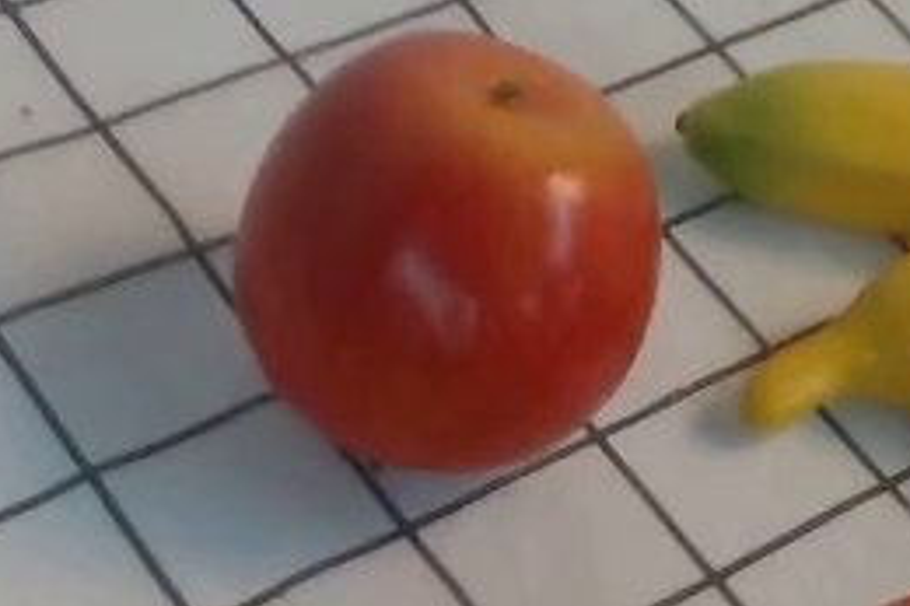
Width across the apple at (449,243), please.
About 3 inches.
